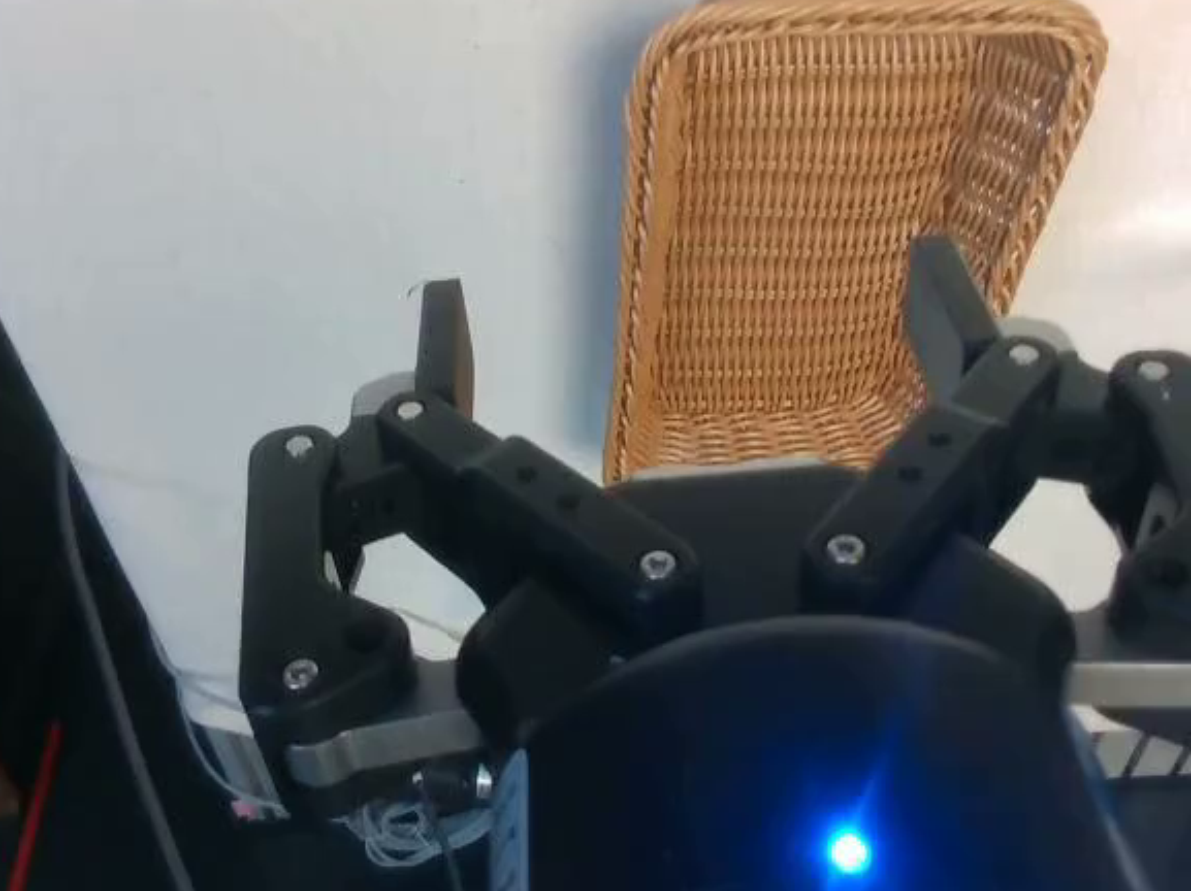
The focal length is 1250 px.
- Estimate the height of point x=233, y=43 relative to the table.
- 0 cm
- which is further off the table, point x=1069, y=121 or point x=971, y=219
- point x=1069, y=121
